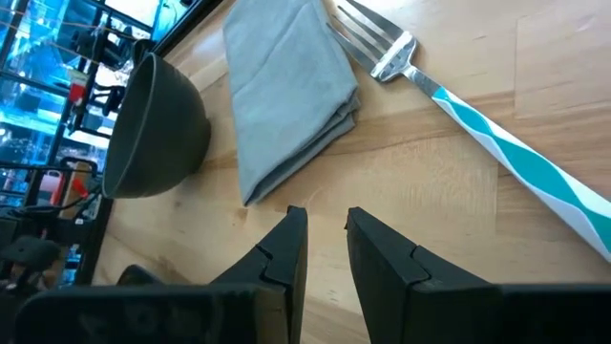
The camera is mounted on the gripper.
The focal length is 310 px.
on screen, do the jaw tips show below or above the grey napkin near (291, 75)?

below

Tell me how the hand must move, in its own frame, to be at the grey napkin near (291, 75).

left by 2.0 cm; up by 4.0 cm; forward by 13.6 cm

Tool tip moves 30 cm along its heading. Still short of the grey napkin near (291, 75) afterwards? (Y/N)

N

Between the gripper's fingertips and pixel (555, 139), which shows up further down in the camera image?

the gripper's fingertips

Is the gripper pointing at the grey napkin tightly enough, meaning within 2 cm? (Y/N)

N

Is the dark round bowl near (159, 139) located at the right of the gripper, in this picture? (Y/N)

N

